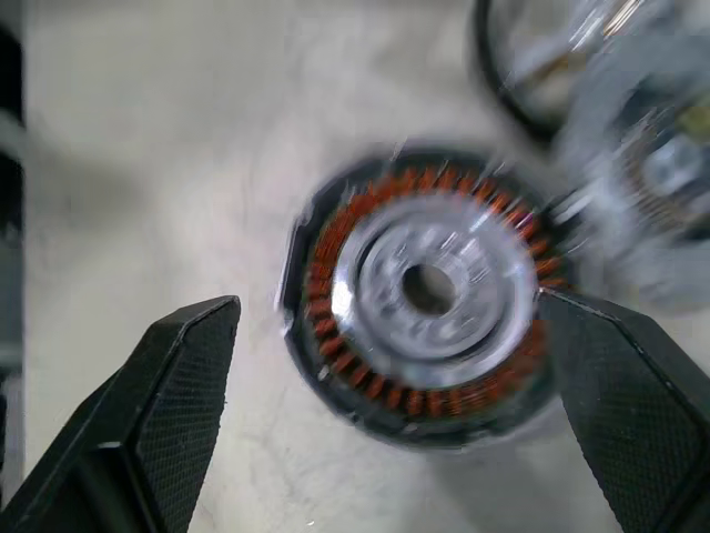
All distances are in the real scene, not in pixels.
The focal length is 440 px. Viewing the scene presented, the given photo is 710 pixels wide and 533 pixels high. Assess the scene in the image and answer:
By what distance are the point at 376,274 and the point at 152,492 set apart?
0.289 feet

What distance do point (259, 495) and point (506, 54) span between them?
171mm

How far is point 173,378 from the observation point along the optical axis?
0.067 metres

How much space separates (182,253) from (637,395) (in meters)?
0.137

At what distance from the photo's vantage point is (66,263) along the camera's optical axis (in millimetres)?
156

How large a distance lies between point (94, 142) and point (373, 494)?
6.31 inches

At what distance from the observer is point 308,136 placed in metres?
0.161

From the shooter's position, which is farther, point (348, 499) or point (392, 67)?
point (392, 67)

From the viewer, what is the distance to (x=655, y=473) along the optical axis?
0.064 meters

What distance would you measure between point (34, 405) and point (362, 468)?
11.1cm

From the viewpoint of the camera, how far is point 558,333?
0.302 ft

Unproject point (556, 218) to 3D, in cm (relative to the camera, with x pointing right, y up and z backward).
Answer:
(6.1, 1.5, -12.9)

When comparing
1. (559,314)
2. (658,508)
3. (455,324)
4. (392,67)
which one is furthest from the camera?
(392,67)

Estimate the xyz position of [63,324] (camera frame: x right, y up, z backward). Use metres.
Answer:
(-0.099, -0.020, -0.151)

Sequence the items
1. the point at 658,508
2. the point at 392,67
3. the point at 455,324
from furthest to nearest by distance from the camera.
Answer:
the point at 392,67, the point at 455,324, the point at 658,508

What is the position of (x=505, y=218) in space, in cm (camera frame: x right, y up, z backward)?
(4.7, 1.5, -13.2)

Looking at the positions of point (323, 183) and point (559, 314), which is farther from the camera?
point (323, 183)

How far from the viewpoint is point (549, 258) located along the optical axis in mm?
127

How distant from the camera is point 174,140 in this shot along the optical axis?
0.165 metres

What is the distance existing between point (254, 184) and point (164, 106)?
0.050m

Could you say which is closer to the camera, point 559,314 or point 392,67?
point 559,314

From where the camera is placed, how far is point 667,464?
0.203ft

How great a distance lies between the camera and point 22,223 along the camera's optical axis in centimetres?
16.3
